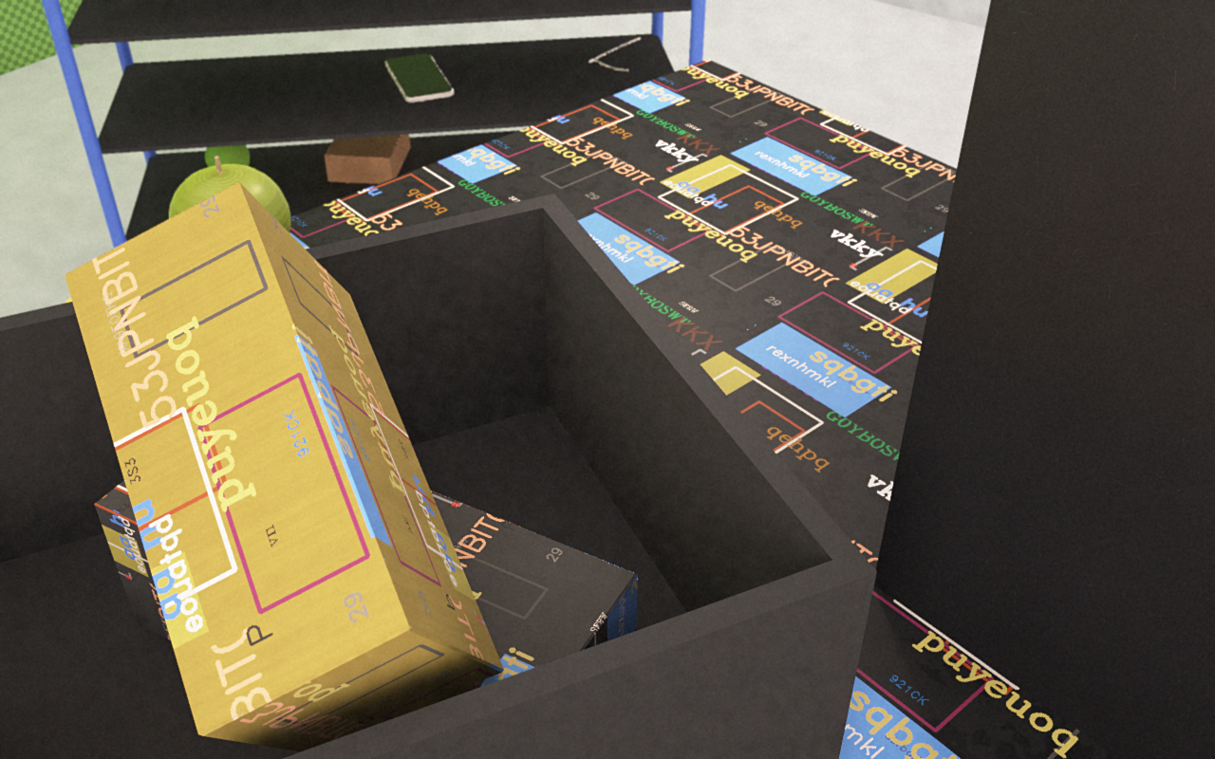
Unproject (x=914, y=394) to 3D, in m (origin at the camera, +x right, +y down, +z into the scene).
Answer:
(0.118, 0.006, 0.468)

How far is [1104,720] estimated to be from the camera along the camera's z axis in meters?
0.464

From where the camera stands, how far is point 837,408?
631 mm

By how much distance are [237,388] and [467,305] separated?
0.212 m

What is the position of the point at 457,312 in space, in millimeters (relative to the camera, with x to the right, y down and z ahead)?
(-70, -31, 569)

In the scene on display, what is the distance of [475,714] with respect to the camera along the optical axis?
338 millimetres

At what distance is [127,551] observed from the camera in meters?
0.479

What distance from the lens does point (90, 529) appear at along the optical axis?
0.551 meters

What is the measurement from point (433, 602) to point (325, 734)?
5.9 cm

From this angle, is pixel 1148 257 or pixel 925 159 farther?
pixel 925 159

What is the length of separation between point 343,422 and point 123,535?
158mm

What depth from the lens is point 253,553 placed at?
34.5cm

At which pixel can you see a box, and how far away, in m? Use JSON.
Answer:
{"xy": [273, 484], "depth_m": 0.351}

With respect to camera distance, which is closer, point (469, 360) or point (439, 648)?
point (439, 648)

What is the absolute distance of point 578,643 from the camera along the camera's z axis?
41.6 cm

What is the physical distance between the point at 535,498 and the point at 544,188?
0.301 metres

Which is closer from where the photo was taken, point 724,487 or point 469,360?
point 724,487

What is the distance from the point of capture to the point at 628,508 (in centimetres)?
55.4
